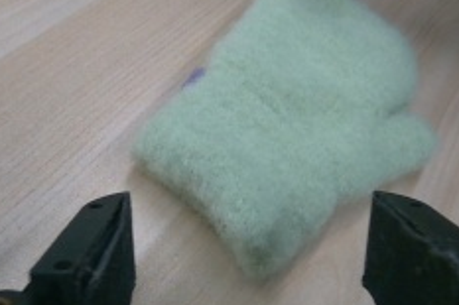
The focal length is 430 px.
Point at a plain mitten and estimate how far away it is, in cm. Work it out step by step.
Location: (290, 117)
Edge pixels: (215, 45), (363, 195)
Size in pixels = √((363 − 215)² + (195 − 45)²) = 211 px
True size ≈ 6.7 cm
Distance = focal length × true size / size in pixels = 430 × 6.7 / 211 = 13.7 cm
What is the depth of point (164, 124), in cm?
12.2
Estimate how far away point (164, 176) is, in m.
0.122
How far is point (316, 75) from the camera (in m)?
0.140
